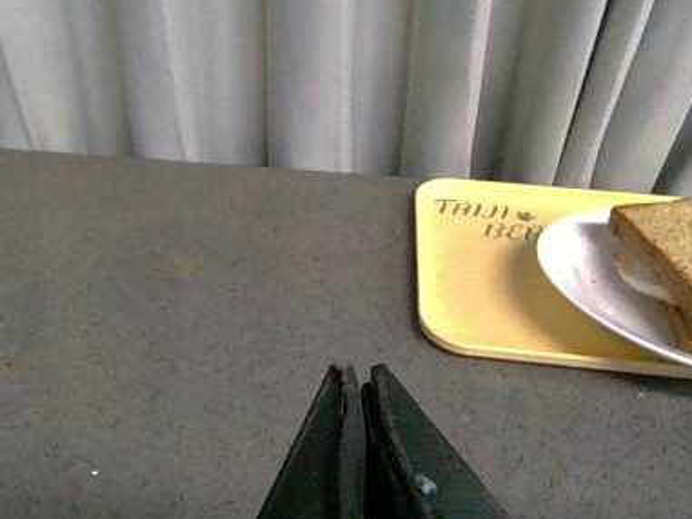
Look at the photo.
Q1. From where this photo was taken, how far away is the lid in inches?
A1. I don't see the lid anywhere in the frame.

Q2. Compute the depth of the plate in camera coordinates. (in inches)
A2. Around 20.3 inches.

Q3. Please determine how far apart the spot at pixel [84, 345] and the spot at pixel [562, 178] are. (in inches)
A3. About 17.9 inches.

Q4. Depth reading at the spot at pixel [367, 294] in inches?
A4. I'd say 20.9 inches.

